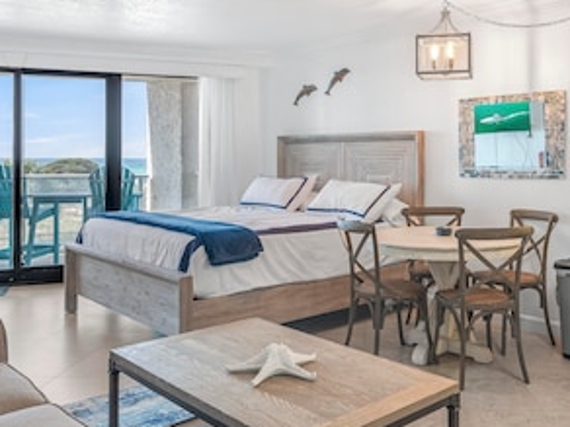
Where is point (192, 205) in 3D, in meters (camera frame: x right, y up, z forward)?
(-1.01, 0.11, 7.36)

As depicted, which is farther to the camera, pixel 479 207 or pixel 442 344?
pixel 479 207

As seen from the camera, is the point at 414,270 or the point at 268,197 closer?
the point at 414,270

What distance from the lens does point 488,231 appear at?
11.0ft

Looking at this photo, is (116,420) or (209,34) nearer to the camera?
(116,420)

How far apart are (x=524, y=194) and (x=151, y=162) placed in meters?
4.30

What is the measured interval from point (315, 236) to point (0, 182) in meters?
3.58

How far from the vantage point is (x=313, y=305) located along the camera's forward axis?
452 cm

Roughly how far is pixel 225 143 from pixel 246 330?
4415 millimetres

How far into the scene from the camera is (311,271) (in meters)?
4.53

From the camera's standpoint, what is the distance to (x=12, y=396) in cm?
230

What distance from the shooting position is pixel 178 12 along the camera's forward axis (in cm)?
495

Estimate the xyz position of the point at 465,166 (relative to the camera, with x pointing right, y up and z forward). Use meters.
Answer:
(1.44, 0.37, 4.85)

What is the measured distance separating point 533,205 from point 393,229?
107 centimetres

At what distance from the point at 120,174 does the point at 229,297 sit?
3.21 m

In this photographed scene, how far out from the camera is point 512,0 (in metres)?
4.27

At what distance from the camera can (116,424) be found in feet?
8.86

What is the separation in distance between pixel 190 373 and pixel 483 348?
224cm

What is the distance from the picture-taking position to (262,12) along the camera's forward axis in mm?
4943

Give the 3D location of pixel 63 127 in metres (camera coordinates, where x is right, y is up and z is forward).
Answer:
(-2.19, 0.89, 6.67)

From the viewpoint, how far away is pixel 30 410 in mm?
2175

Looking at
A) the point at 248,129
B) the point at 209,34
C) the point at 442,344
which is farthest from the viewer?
the point at 248,129

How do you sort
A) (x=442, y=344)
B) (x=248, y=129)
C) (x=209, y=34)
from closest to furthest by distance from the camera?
(x=442, y=344)
(x=209, y=34)
(x=248, y=129)
